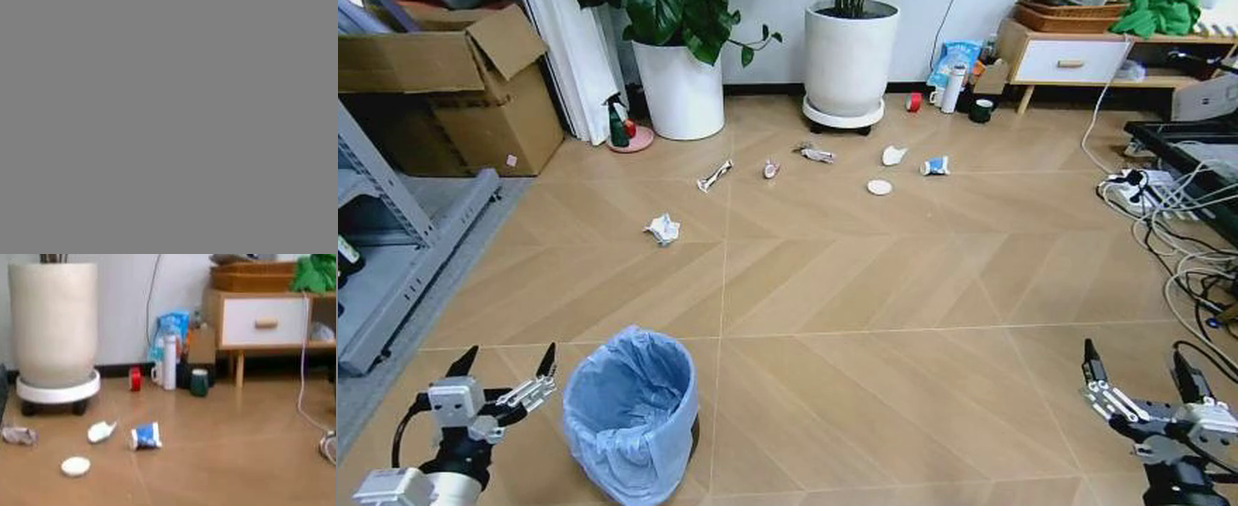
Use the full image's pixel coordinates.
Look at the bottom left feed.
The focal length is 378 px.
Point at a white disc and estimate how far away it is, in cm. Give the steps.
Location: (75, 466)
Opposite edges: (60, 466), (90, 466)
Size in the image = 90 - 60 = 30 px
True size ≈ 9.9 cm
Distance from the camera = focal length * true size / size in the image = 378 * 9.9 / 30 = 124.7 cm
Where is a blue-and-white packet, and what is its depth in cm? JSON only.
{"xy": [145, 436], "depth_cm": 136.5}
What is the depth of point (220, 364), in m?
2.244
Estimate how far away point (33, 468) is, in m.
1.248
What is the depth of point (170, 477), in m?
1.206
